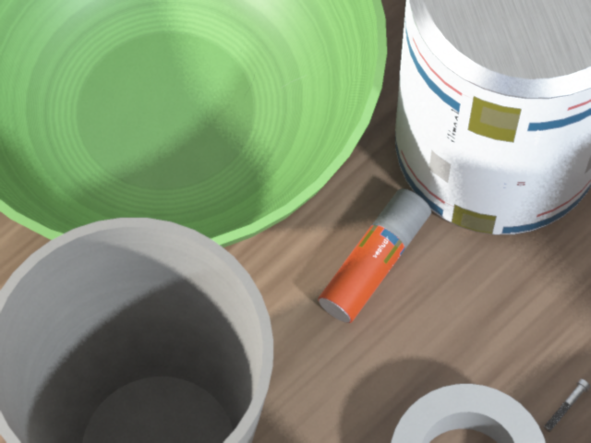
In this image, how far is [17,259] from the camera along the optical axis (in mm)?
586

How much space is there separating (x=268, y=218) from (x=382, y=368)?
0.073 m

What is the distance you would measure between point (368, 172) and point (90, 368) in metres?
0.128

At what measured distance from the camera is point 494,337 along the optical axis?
571mm

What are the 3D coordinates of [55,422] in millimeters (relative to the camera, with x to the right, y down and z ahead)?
(-76, 63, 524)

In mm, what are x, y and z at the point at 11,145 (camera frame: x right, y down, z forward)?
(-100, -27, 584)

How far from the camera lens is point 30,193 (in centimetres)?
57.1

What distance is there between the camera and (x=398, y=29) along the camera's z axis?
2.037ft

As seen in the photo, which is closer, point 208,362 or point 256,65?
point 208,362

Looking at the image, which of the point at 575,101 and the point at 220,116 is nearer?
the point at 575,101

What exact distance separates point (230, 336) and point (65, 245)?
63mm

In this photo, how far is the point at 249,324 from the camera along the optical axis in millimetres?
481

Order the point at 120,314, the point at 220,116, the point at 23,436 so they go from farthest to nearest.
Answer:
1. the point at 220,116
2. the point at 120,314
3. the point at 23,436

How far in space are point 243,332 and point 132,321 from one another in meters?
0.050

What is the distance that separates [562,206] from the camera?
57.3 cm

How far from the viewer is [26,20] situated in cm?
60.3

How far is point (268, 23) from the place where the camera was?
61.0 cm
